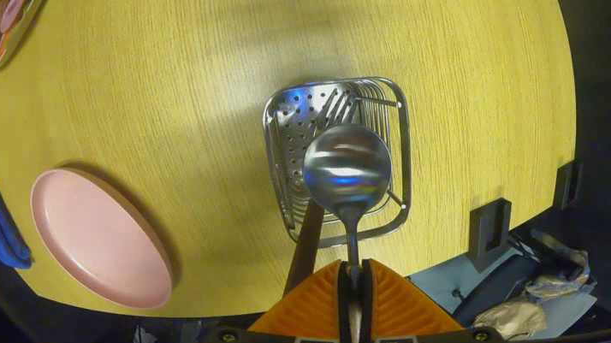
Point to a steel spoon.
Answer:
(347, 168)

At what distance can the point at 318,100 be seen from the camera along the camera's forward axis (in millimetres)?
204

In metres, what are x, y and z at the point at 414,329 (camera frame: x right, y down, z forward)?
(0.034, 0.065, 0.076)

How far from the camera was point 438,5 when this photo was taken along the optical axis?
0.642ft

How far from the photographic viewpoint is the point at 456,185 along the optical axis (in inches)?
10.13

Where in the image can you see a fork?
(335,112)

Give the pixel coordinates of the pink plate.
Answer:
(98,238)

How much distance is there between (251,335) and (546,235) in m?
1.254

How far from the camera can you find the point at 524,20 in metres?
0.198

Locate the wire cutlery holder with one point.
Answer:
(394, 127)

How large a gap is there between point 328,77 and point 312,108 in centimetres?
3.7

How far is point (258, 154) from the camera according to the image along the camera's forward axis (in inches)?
9.34

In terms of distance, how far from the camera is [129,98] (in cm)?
21.2

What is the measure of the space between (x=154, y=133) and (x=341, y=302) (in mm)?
220

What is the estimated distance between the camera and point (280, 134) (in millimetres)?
209

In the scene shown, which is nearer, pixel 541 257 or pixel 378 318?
pixel 378 318

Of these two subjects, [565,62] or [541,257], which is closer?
[565,62]

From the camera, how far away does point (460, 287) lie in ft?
3.896

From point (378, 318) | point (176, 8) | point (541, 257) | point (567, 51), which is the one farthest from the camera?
point (541, 257)

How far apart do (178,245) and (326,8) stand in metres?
0.297

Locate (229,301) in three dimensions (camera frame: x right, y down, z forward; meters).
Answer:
(-0.099, 0.179, 0.288)
